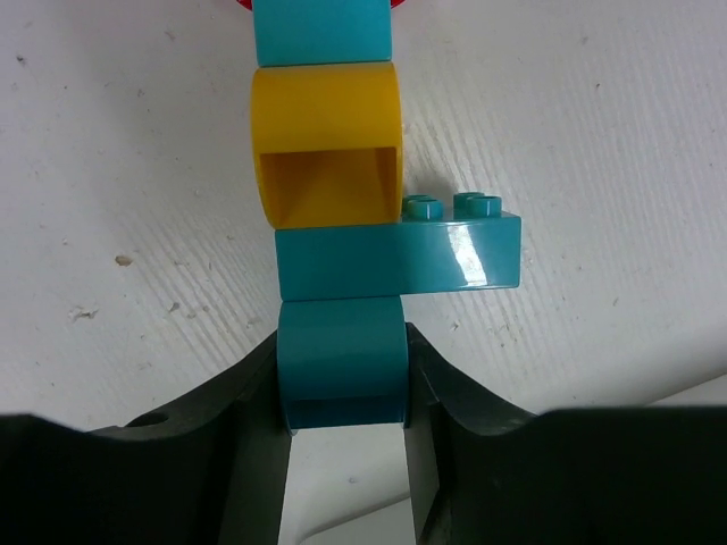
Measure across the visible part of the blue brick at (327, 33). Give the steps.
Real span ≈ 3.1 cm
Edge pixels: (256, 33), (391, 33)
Span in the image = 391 − 256 = 135 px
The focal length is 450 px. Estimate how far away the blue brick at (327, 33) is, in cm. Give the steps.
Depth = focal length × real span / span in the image = 450 × 3.1 / 135 = 10.3 cm
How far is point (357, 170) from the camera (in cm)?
10.9
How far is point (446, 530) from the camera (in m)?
0.072
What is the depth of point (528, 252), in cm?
16.7
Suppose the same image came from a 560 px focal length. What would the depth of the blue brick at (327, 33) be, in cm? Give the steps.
Depth = focal length × real span / span in the image = 560 × 3.1 / 135 = 12.9 cm
